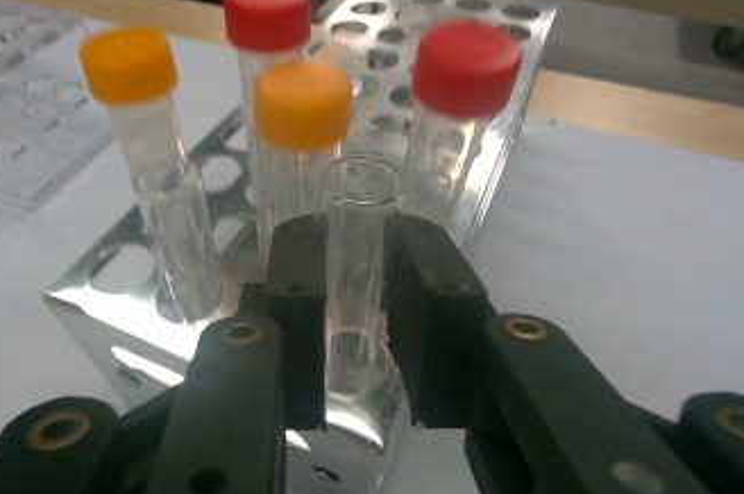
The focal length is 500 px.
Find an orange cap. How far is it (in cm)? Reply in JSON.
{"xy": [128, 53], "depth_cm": 11.3}
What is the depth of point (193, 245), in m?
0.14
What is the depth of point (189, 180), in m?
0.14
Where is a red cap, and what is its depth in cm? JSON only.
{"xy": [468, 53], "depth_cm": 9.7}
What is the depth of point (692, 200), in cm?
26.3
